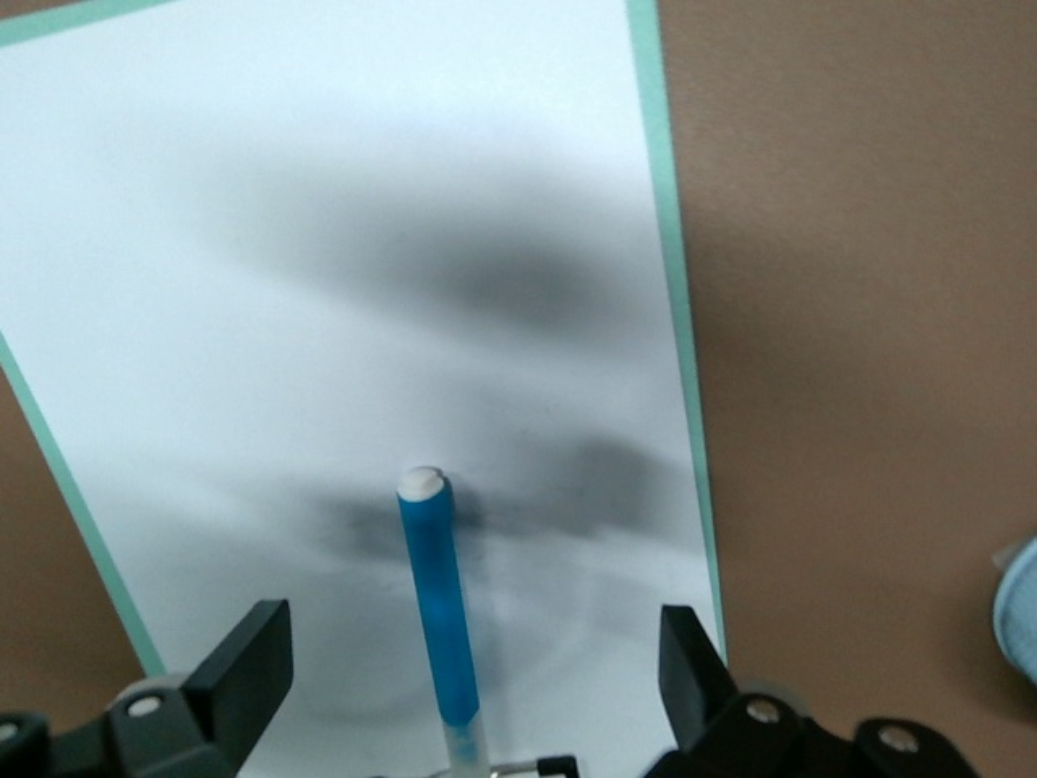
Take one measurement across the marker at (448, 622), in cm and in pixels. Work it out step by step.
Real size ≈ 1.5 cm
Edge pixels: (422, 627), (466, 620)
Size in the image = √((466 − 422)² + (627 − 620)²) = 45 px
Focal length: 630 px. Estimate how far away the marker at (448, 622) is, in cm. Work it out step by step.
Distance = focal length × real size ÷ size in the image = 630 × 1.5 ÷ 45 = 21.0 cm
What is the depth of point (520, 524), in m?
0.22
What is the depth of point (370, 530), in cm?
22.0
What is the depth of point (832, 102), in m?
0.17
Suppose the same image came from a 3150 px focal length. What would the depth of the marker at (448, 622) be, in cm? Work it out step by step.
Distance = focal length × real size ÷ size in the image = 3150 × 1.5 ÷ 45 = 105.0 cm
